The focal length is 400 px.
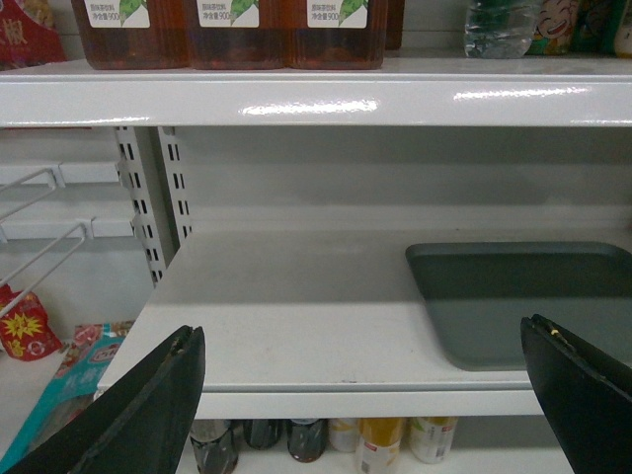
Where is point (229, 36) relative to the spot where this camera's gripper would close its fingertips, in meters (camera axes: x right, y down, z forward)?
(-0.072, -0.161, 0.162)

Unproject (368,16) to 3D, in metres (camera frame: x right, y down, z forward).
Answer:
(0.029, -0.156, 0.270)

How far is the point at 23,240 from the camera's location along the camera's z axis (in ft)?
2.152

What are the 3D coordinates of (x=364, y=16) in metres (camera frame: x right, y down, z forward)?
(0.027, -0.155, 0.270)

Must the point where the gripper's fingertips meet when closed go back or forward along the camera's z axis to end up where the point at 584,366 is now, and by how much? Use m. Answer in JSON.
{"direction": "back", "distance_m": 0.021}

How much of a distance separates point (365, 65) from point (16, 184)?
576 millimetres

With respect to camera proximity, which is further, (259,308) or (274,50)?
(259,308)

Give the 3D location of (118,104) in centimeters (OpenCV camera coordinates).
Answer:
(-13.5, -9.1, 25.7)

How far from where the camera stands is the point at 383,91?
25.1 cm

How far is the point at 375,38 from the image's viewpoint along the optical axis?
0.915ft

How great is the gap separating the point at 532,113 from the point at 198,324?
0.409 metres

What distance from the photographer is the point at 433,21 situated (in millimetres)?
525

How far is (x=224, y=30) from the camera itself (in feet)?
0.855

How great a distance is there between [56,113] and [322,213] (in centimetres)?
45.7

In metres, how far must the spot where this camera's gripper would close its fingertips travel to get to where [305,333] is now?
0.377

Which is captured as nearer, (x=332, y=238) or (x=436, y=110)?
(x=436, y=110)

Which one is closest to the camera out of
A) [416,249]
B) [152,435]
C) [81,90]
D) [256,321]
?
[152,435]

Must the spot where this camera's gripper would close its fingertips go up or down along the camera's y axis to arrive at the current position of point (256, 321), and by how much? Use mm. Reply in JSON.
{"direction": "down", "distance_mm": 72}

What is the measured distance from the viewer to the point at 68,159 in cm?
59.9

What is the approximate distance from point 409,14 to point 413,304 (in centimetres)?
38.2

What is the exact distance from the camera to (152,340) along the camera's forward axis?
0.458m

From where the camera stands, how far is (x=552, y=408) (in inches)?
3.55

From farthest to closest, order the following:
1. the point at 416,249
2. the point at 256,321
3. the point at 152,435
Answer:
the point at 416,249 → the point at 256,321 → the point at 152,435

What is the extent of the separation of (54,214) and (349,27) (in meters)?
0.592

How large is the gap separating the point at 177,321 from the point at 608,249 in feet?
2.104

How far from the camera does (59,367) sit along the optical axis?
2.305 ft
